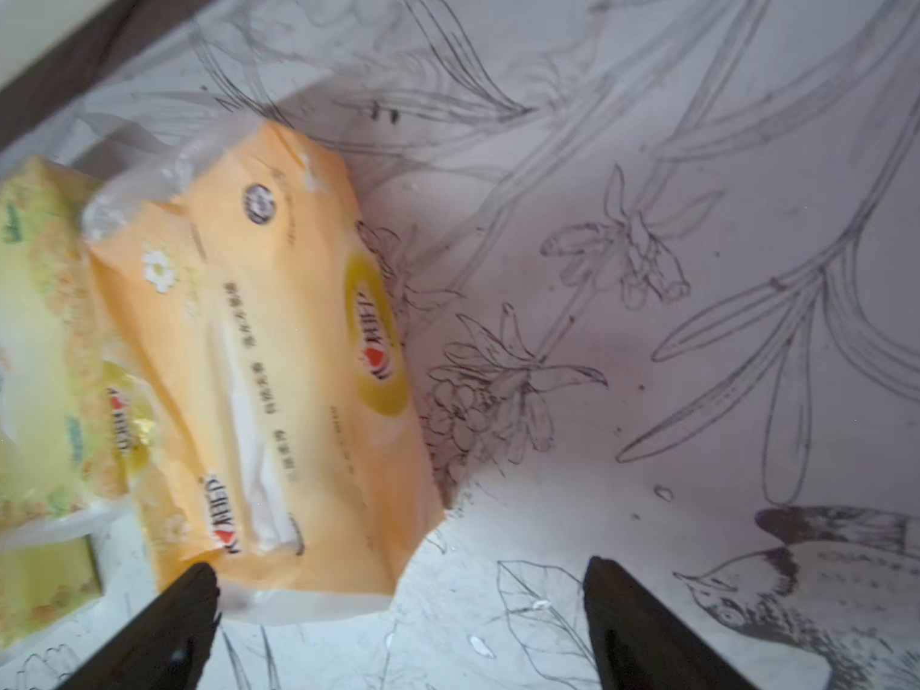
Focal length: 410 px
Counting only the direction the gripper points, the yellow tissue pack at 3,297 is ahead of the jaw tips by 90 mm.
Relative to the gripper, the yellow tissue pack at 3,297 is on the left.
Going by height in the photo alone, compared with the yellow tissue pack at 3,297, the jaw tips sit lower.
